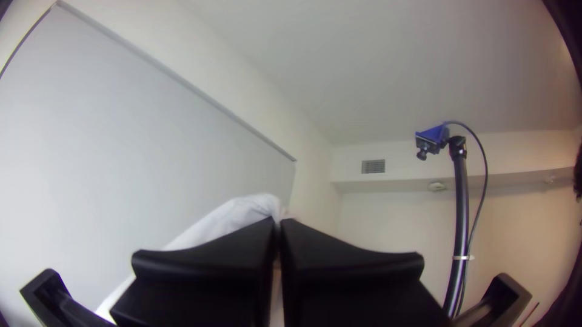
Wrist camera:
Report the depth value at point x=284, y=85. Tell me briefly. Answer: Seen from the camera, point x=284, y=85 lies at a depth of 138.7 cm.
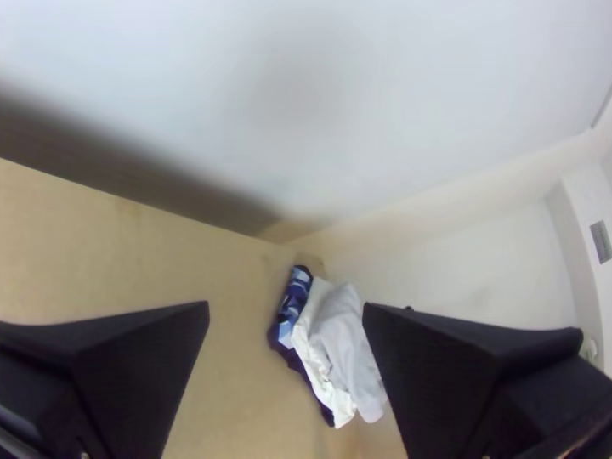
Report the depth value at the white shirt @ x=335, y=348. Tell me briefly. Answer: Seen from the camera, the white shirt @ x=335, y=348 lies at a depth of 54.1 cm.
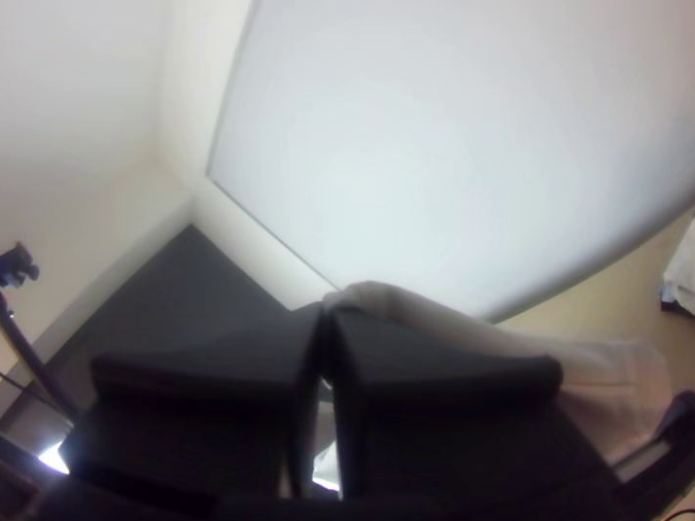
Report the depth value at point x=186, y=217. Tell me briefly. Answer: Seen from the camera, point x=186, y=217 lies at a depth of 186.9 cm.
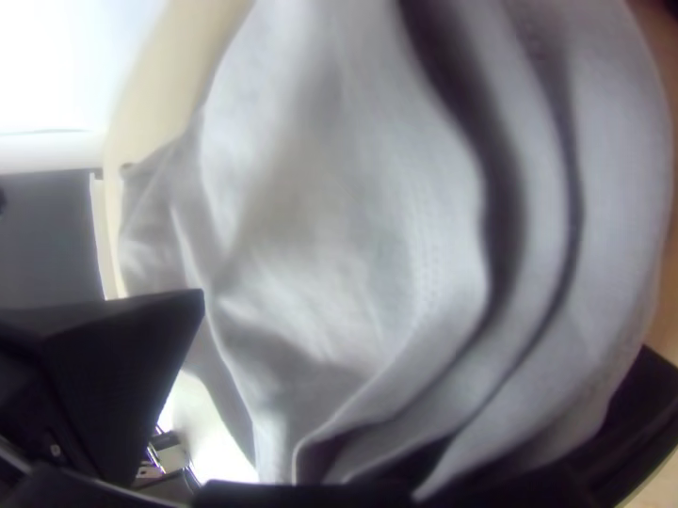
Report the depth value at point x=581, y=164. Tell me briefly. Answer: Seen from the camera, point x=581, y=164 lies at a depth of 7.2 cm.
